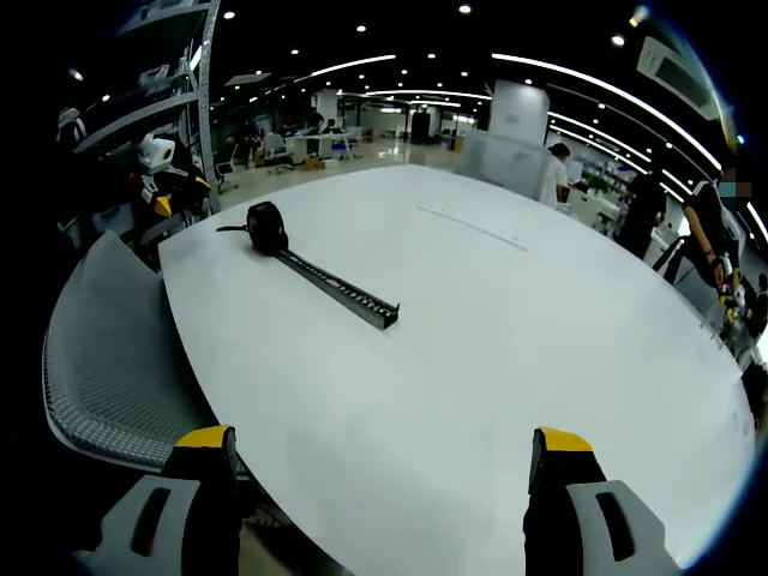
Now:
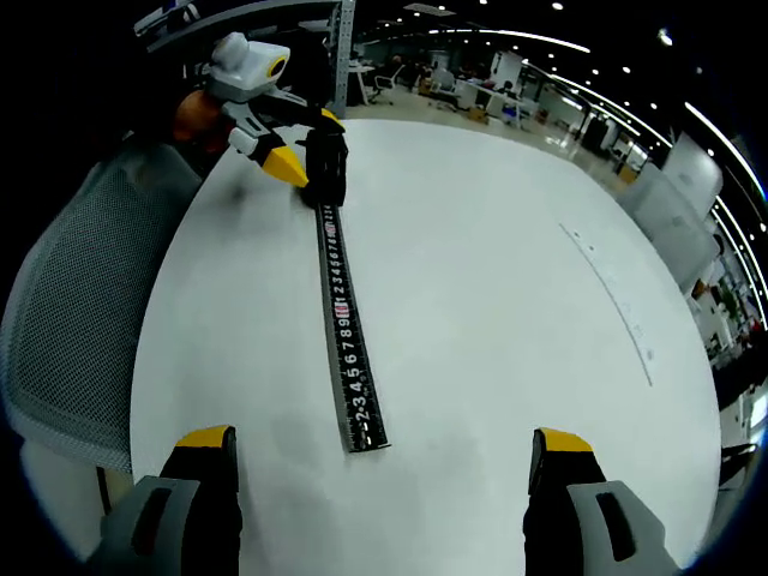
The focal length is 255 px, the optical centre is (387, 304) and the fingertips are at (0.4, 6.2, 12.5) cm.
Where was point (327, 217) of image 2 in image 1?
[288, 258]
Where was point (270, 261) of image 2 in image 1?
[253, 298]
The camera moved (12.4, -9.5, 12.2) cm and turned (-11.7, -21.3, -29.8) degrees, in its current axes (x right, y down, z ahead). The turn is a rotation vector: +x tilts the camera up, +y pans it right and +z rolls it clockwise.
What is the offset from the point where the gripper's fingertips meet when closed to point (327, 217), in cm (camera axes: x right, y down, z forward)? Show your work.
Same point in image 1: (288, 258)
Lens distortion: small
Without the rotation = (288, 258) rotated by (11.7, 21.3, 29.8) degrees = (430, 186)
Disparity in x = 430 - 327 = 103 px
Pixels from centre = 430 - 387 = 43 px
Depth = (focal length × move right - pixels from centre × move ahead) / disparity = (255 × 12.4 - 43 × 12.2) / 103 = (3162 - 524.6) / 103 = 2637.4 / 103 = 25.6 cm
Right of the camera ≈ -6.5 cm
Down from the camera ≈ -9.3 cm
Offset = (right, down, depth) - fingertips = (-6.5, -9.3, 25.6) - (0.4, 6.2, 12.5) = (-6.9, -15.5, 13.1) cm
Would closing now pinch that exact spot? no
